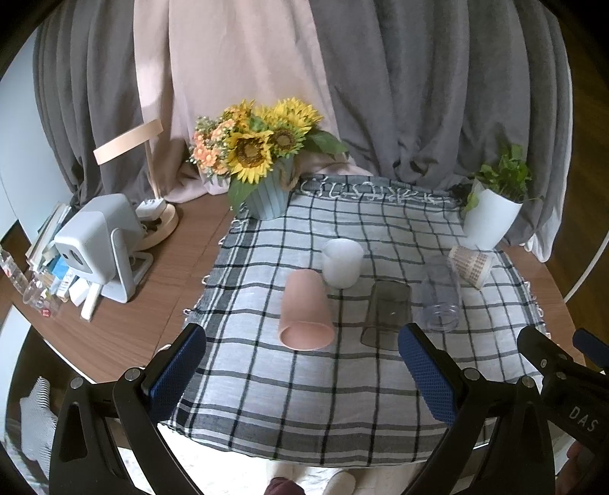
How far back is point (129, 176) relative to point (443, 114), as seen by the camera? (in centimetres) A rough figure will do. -> Point (129, 176) is farther by 25 centimeters.
Would you say point (246, 320) sits under 80 centimeters away from the camera? True or false? -> true
From the camera's point of view, is point (101, 231) more than 16 centimeters away? True or false? -> true
